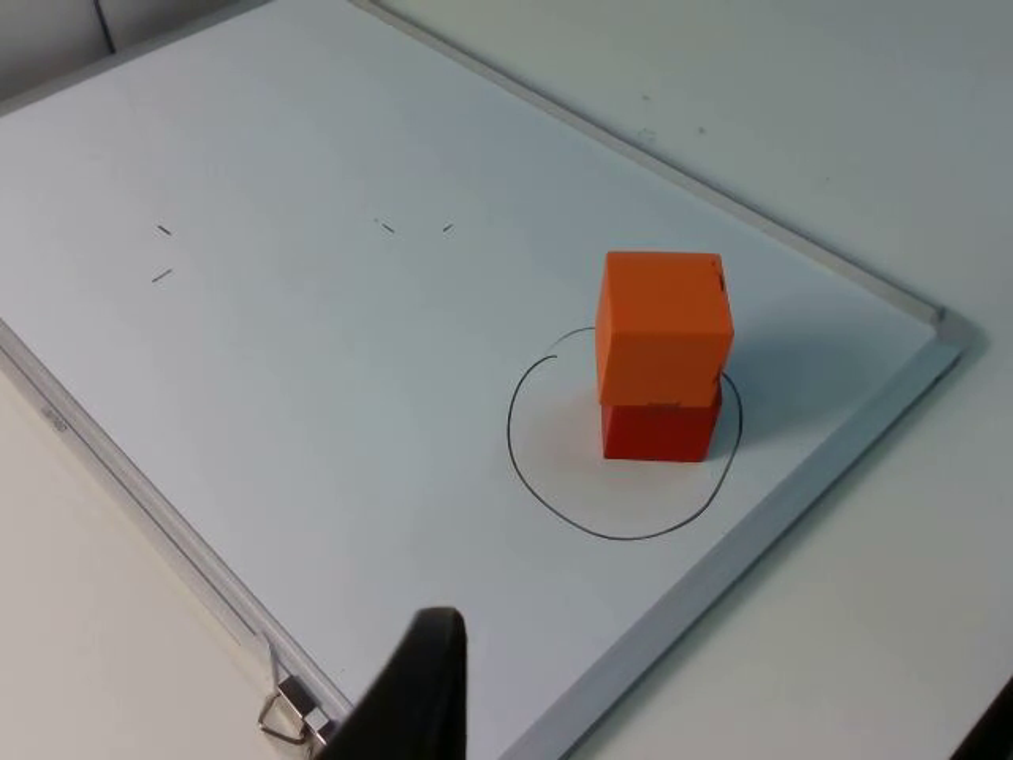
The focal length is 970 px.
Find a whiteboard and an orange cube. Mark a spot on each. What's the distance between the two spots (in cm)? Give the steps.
Whiteboard: pixel (296, 246), depth ~ 58.2 cm
Orange cube: pixel (662, 325), depth ~ 40.2 cm
Offset in the image plane ~ 20.0 cm
Depth offset = 58.2 - 40.2 = 18.0 cm
Straight-line distance = sqrt(offset in the image plane**2 + depth offset**2) = sqrt(20.0**2 + 18.0**2) = 26.9 cm
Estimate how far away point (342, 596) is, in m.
0.431
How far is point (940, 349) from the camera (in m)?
0.533
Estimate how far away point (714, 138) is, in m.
0.669
